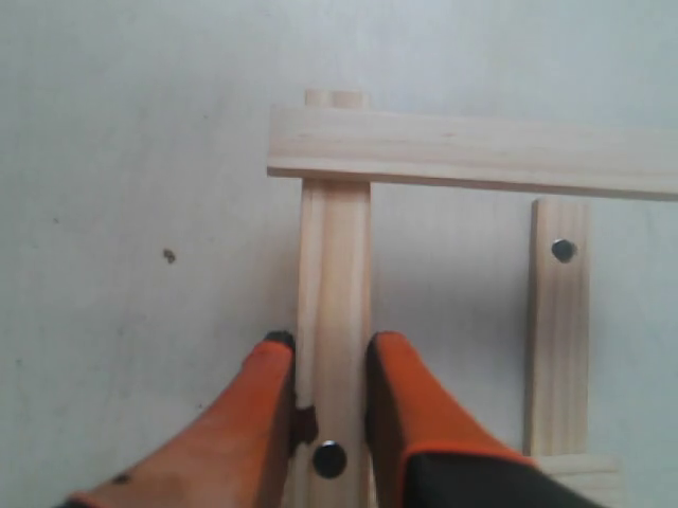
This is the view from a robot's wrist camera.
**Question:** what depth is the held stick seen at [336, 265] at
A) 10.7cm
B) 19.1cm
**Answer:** A

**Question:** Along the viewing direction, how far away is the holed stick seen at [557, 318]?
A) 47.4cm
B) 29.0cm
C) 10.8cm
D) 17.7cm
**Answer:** D

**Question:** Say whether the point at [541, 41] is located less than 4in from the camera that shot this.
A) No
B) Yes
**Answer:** A

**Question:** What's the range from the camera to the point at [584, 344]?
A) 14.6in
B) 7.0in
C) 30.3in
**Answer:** B

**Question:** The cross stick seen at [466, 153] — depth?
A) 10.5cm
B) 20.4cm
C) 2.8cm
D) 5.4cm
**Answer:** A

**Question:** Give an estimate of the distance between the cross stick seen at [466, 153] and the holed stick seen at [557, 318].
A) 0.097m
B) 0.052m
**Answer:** A

